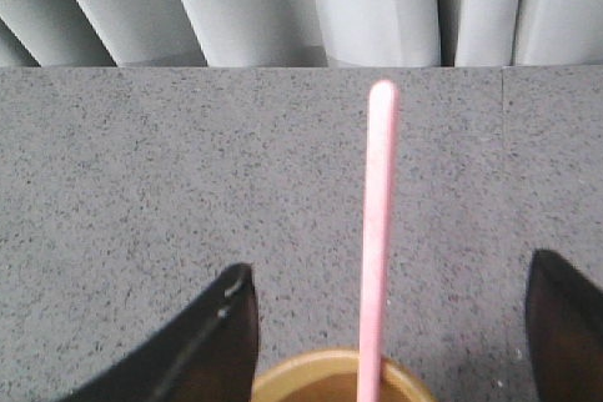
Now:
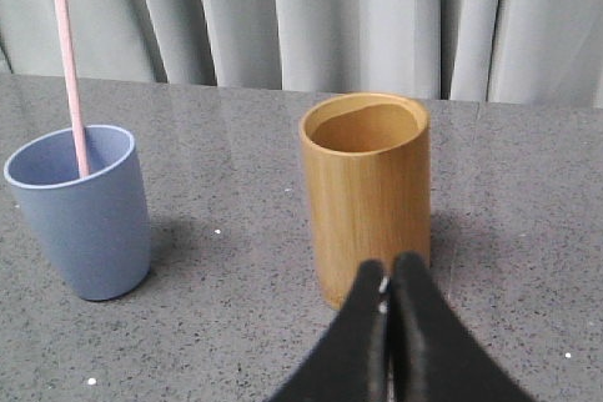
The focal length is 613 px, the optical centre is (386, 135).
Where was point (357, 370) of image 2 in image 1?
on the gripper
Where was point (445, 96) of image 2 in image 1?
[448, 62]
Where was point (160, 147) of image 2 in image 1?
[37, 231]
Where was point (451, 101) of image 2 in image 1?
[458, 69]
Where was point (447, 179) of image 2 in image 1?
[476, 263]
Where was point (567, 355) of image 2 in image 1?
out of view
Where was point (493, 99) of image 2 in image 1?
[523, 60]
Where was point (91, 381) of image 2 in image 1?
out of view
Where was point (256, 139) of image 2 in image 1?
[178, 195]
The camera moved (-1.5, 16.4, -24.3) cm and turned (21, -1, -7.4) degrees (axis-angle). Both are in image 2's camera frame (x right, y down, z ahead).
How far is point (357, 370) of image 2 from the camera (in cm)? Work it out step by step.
Match in image 1: it moves with the camera, so can't triangulate
Depth by eye ≈ 7.6 cm
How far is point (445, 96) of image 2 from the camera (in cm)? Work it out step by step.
Match in image 1: (448, 62)
Lens distortion: small
With the camera's turn undone = (448, 62) rotated by (-21, 1, 7.4) degrees = (455, 299)
Shift in y = 299 - 96 = 203 px
Pixels from centre = 299 - 135 = 164 px
Depth = (focal length × move down - pixels from centre × move ahead) / shift = (613 × 16.4 - 164 × (-24.3)) / 203 = (10053.2 - (-3985.2)) / 203 = 14038.4 / 203 = 69.2 cm
